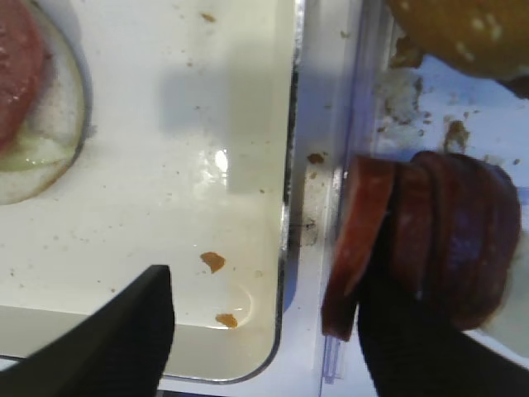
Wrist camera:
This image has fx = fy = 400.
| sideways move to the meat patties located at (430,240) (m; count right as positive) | 0.046 |
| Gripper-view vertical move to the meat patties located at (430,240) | up |
